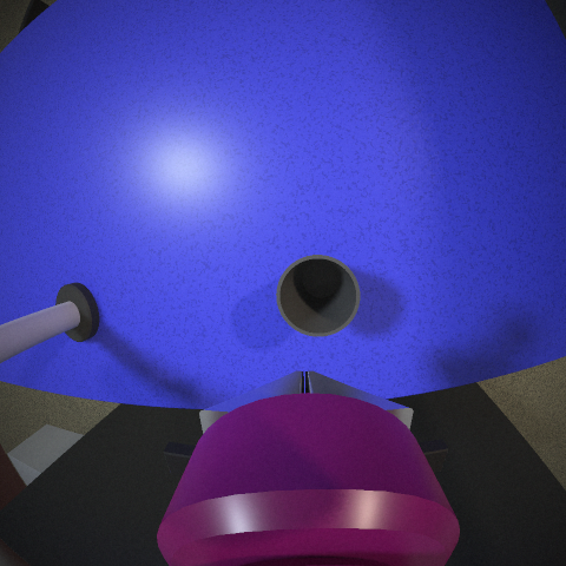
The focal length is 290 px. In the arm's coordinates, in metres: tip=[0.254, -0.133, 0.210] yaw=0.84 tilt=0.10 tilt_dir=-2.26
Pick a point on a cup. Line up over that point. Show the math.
Cup: pixel (317, 295)
Going straight down, the gripper lands at: (319, 294)
Error right in the image ≈ -0.002 m
Error up in the image ≈ -0.001 m
Image right, in the arm's axes = (cos(yaw), sin(yaw)) = (cos(0.84), sin(0.84)) = (0.667, 0.745)
Image up, in the arm's axes = (-sin(yaw), cos(yaw)) = (-0.745, 0.667)
Move = error right × image right + error up × image up = -0.002 × (0.667, 0.745) + (-0.001) × (-0.745, 0.667) = (-0.001, -0.002) m
Target = tip + move = (0.254, -0.133) + (-0.001, -0.002) = (0.253, -0.135) m
Distance to move = √((-0.001)² + (-0.002)²) = 0.002 m
Lined up already (within 0.02 m)? 0.002 < 0.02, so yes
